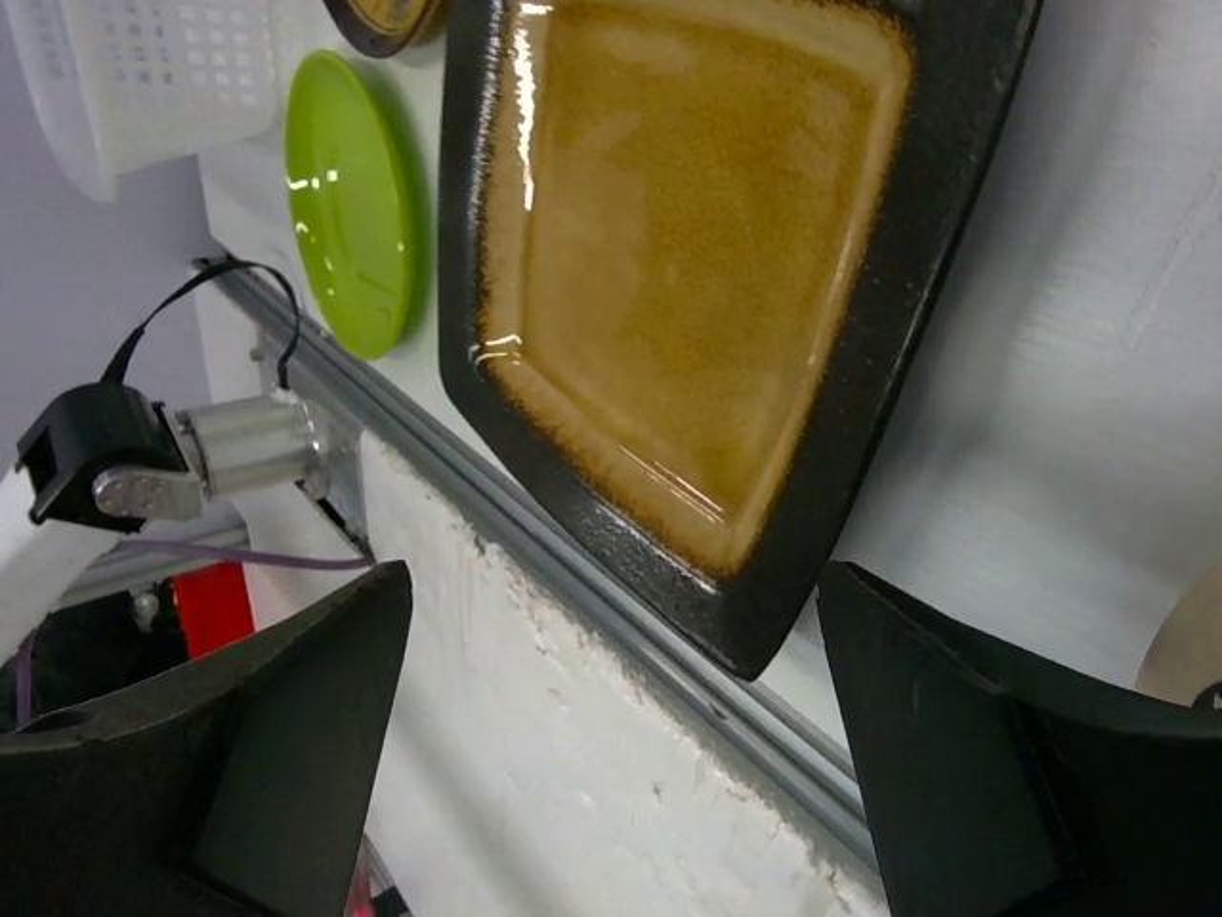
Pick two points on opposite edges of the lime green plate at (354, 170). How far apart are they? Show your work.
Real size ≈ 14.1 cm
Edges: (343, 59), (373, 357)
Size in pixels = √((373 - 343)² + (357 - 59)²) = 300 px
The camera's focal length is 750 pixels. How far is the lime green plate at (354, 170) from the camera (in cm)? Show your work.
Distance from the camera = focal length × real size / size in pixels = 750 × 14.1 / 300 = 35.2 cm
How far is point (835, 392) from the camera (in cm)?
17.4
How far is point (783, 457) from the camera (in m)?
0.200
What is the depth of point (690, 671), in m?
0.276
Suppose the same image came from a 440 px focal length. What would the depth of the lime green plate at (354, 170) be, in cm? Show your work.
Distance from the camera = focal length × real size / size in pixels = 440 × 14.1 / 300 = 20.7 cm
